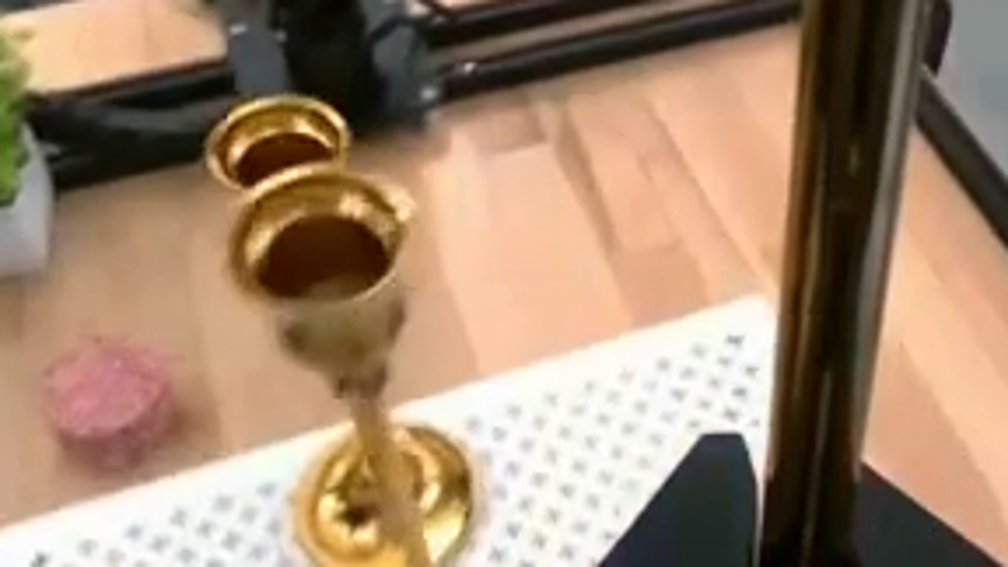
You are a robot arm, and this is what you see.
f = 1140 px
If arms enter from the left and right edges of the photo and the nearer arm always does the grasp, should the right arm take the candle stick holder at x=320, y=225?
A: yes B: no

B

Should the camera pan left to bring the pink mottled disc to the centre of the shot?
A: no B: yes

B

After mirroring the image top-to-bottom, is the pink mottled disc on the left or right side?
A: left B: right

A

